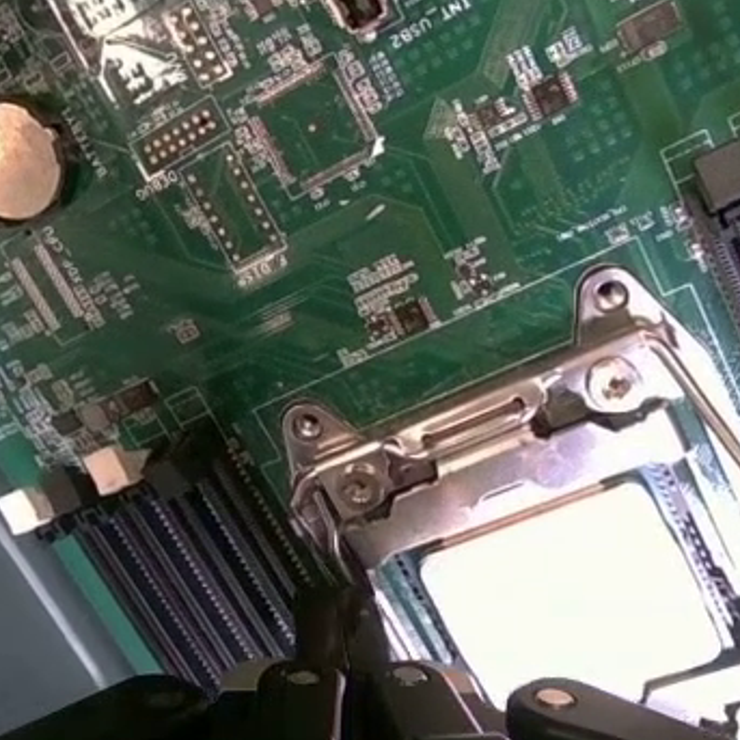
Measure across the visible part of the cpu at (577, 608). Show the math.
True size: about 4.2 cm
Edge pixels: (460, 655), (686, 565)
Size in the image = sqrt((686 - 460)^2 + (655 - 565)^2) = 243 px
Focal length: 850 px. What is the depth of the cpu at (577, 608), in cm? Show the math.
Distance = focal length * true size / size in the image = 850 * 4.2 / 243 = 14.7 cm
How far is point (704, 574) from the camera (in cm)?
14.4
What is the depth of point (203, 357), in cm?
15.5
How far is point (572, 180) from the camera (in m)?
0.13
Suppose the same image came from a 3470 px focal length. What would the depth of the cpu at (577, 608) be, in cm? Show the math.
Distance = focal length * true size / size in the image = 3470 * 4.2 / 243 = 60.0 cm
